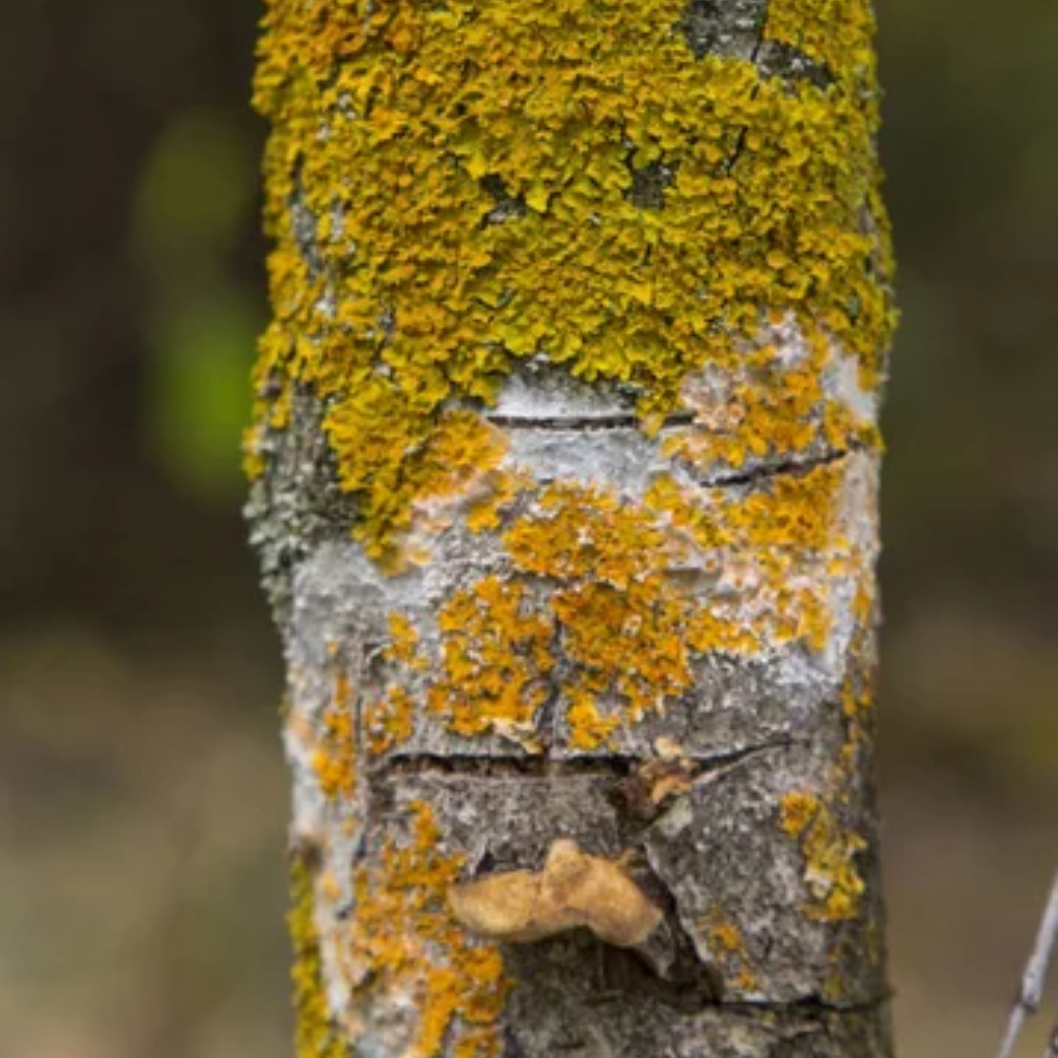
the dry leaf fragment seen at [557, 899] camera range - 434 mm.
real distance the dry leaf fragment seen at [557, 899] to the spot at [332, 766] - 54 mm.
depth to the spot at [524, 551] - 453 mm.
sensor-to-spot at [332, 766] distance - 473 mm.
the spot at [471, 462] distance to camera - 455 mm.
the spot at [276, 75] camera distance - 479 mm.
the spot at [471, 462] / the spot at [524, 551] distance - 16 mm.
